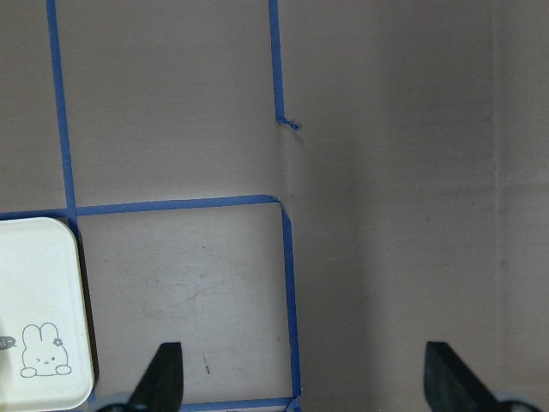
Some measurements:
Q1. If I'm looking through this camera, how far away is the surface at <510, 346>? [millimetres] Just the number.
A1. 466

Q2. How far are the surface at <304, 69> and the surface at <394, 397> from each other? [millimetres] Just the number.
A2. 394

Q3. I need the actual distance from the surface at <425, 46> to the surface at <156, 89>, not the on-screen one. [millimetres] Just the number.
A3. 300

Q4. What is the Euclidean distance between the surface at <510, 346> and the surface at <99, 325>? [millimetres] Just the number.
A4. 481

Q5. Please report the distance between the lens and the surface at <304, 69>. [millimetres] Just the number.
A5. 438

Q6. What's the depth of the surface at <99, 325> in this frame? [millimetres] Just the number.
A6. 460

Q7. I'd like the distance from the camera to the surface at <425, 46>. [millimetres] Just the number.
A7. 437

Q8. Report the depth value at the surface at <394, 397>. [millimetres] Just the number.
A8. 470

